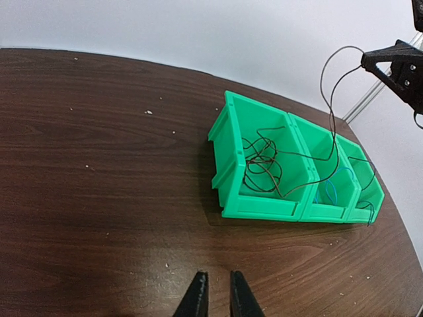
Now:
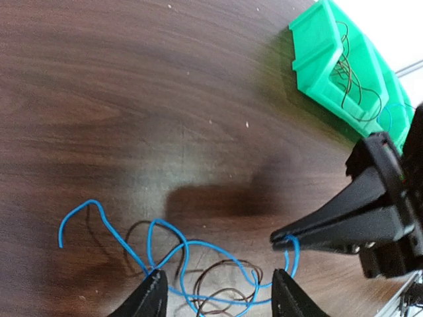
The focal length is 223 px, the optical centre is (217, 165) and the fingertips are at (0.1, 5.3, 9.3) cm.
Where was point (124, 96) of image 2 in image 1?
[62, 265]
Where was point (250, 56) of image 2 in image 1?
[165, 194]
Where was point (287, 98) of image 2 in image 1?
[208, 222]
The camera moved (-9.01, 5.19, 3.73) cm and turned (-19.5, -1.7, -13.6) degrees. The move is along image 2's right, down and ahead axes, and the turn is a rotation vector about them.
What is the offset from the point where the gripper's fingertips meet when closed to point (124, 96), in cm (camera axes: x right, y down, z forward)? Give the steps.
Same point in image 1: (62, 265)
Lens distortion: too large to triangulate
Depth ≈ 15.3 cm
Right of the camera ≈ -7.0 cm
Down from the camera ≈ -5.2 cm
Offset = (right, down, depth) − fingertips = (-7.0, -5.2, 15.3) − (0.1, 5.3, 9.3) = (-7.1, -10.5, 6.0) cm
Is that point where the fingertips would close? no
